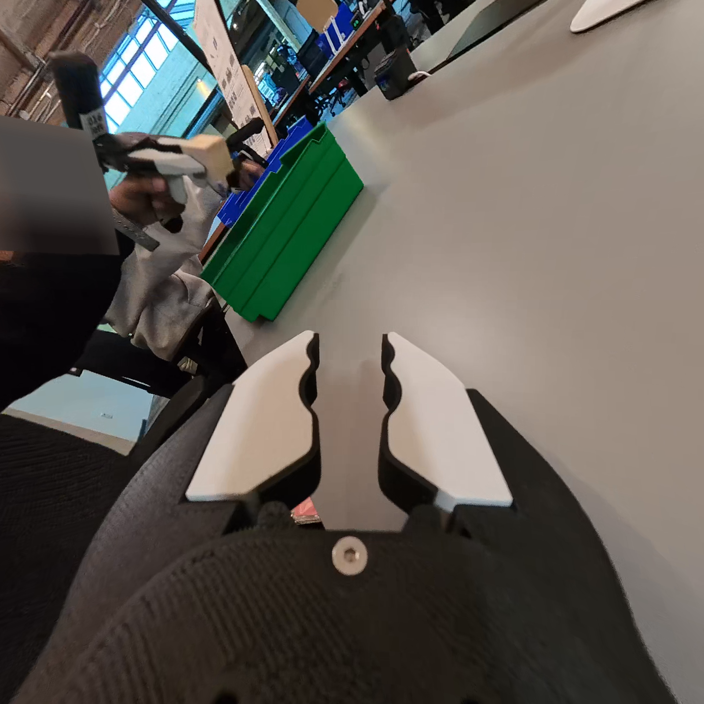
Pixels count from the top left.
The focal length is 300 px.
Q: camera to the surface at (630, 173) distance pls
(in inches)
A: The surface at (630, 173) sits about 6.8 inches away.
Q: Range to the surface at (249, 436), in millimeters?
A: The depth is 77 millimeters.
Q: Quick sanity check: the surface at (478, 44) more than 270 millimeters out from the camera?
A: Yes.
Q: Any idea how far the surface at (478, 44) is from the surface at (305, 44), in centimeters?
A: 526.7 centimeters
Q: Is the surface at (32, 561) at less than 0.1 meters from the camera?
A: No.
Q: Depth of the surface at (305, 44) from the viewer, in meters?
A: Approximately 4.056 meters.
